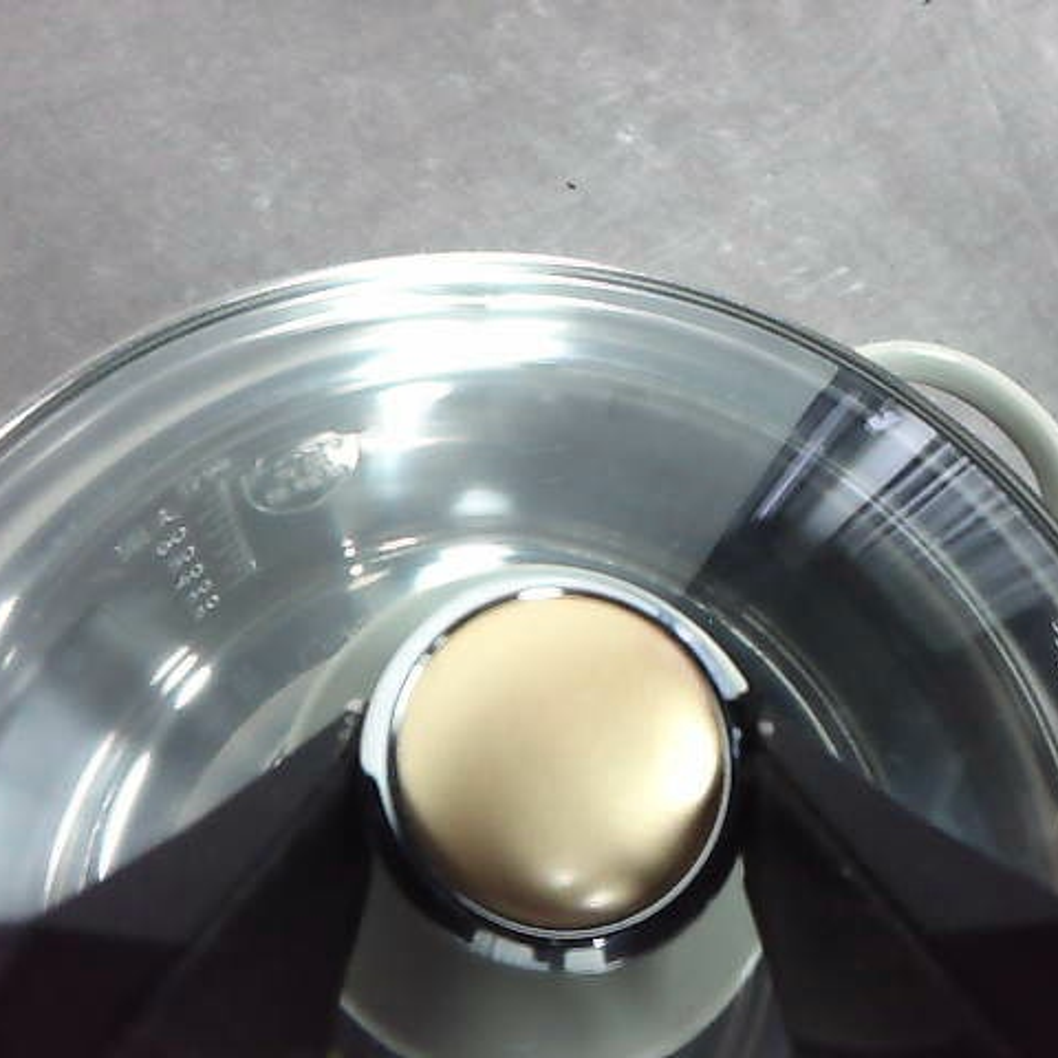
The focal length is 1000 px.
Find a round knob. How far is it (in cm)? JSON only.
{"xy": [560, 737], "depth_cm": 10.8}
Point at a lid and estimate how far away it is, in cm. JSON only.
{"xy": [188, 560], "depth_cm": 21.0}
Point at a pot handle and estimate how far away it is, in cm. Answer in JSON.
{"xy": [931, 364], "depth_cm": 24.2}
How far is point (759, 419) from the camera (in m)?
0.22
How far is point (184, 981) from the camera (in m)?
0.07
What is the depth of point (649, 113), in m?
0.43
